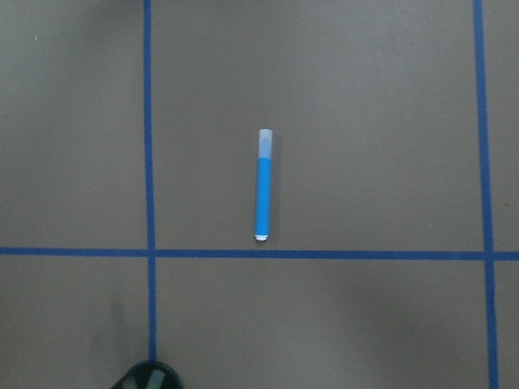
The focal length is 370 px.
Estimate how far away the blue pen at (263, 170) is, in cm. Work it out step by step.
Real size ~ 13.1 cm
Edge pixels: (261, 240), (265, 129)
Size in the image = sqrt((265 - 261)**2 + (240 - 129)**2) = 111 px
Depth = focal length * real size / size in the image = 370 * 13.1 / 111 = 43.7 cm
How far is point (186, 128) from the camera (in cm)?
46.4
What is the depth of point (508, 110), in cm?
41.5
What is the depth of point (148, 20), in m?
0.472
